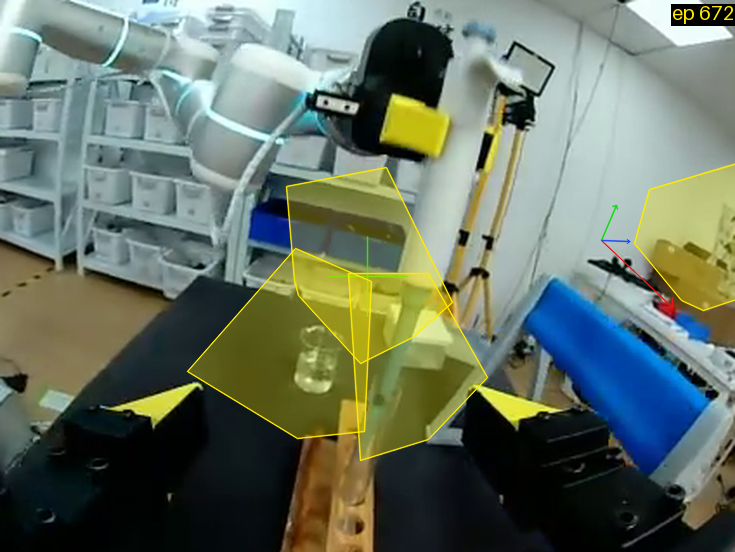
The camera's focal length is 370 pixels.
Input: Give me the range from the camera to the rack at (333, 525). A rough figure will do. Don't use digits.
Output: Twenty-four centimetres.
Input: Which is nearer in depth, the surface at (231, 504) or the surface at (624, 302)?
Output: The surface at (231, 504).
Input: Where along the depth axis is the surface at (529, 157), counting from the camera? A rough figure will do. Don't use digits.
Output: Two hundred thirty-two centimetres.
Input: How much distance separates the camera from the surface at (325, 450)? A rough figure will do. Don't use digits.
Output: Forty centimetres.
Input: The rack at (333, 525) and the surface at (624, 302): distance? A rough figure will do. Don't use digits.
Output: Two hundred fifteen centimetres.
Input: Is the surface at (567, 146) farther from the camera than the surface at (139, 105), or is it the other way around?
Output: The surface at (567, 146).
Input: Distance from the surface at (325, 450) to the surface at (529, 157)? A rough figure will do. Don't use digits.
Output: Two hundred forty-nine centimetres.
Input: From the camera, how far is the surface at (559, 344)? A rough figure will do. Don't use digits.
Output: Thirty-four centimetres.
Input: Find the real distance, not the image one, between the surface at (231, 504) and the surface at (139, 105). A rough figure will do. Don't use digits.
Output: Two hundred twenty-two centimetres.
